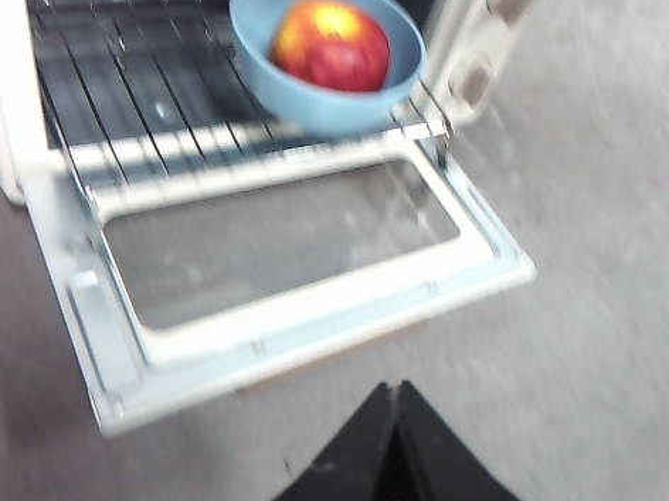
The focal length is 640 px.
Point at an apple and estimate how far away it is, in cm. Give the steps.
Location: (330, 44)
Edge pixels: (279, 30), (389, 57)
Span in pixels = sqrt((389 - 279)**2 + (57 - 30)**2) = 113 px
Physical span ~ 6.7 cm
Depth = focal length * physical span / span in pixels = 640 * 6.7 / 113 = 37.9 cm
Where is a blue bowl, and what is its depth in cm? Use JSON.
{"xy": [326, 112], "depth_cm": 37.8}
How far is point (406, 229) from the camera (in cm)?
50.4
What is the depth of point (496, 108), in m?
0.641
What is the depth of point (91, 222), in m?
0.377
